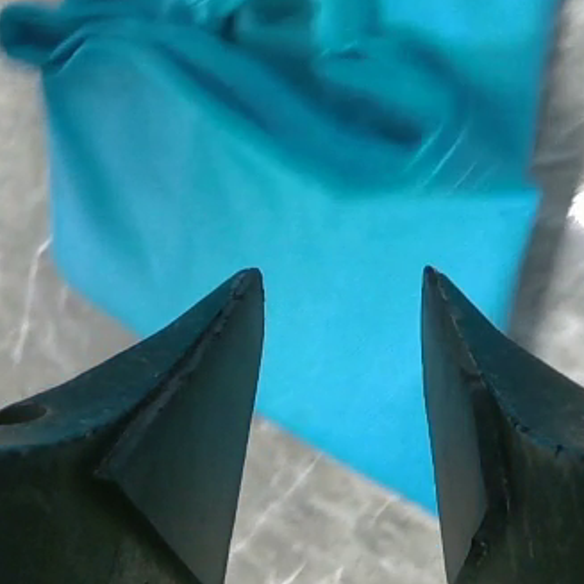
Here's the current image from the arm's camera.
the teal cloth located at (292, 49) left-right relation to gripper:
Left.
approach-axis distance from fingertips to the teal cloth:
12.1 centimetres.
